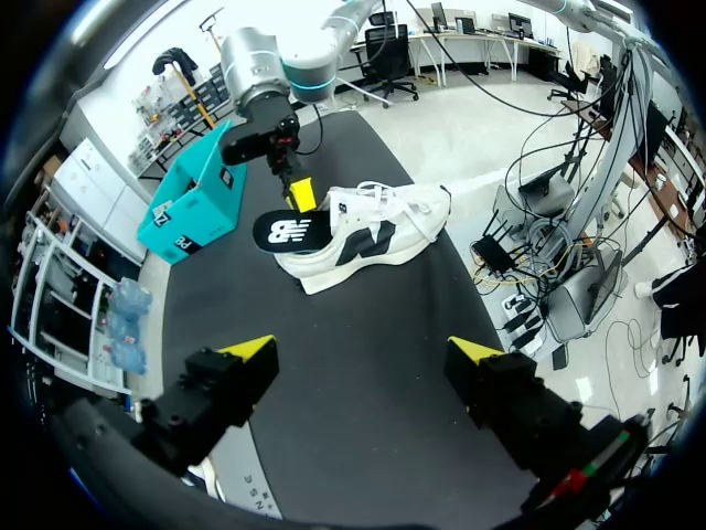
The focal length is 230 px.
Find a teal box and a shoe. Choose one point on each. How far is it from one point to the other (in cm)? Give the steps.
Teal box: pixel (202, 188), depth ≈ 39.9 cm
Shoe: pixel (383, 225), depth ≈ 32.7 cm
Difference in the image plane ≈ 38.3 cm
Depth difference = 39.9 - 32.7 = 7.2 cm
Total distance = sqrt(difference in the image plane^2 + depth difference^2) = sqrt(38.3^2 + 7.2^2) = 39.0 cm
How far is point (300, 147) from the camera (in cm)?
62.7
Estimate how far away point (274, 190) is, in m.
0.548
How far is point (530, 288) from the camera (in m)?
0.822
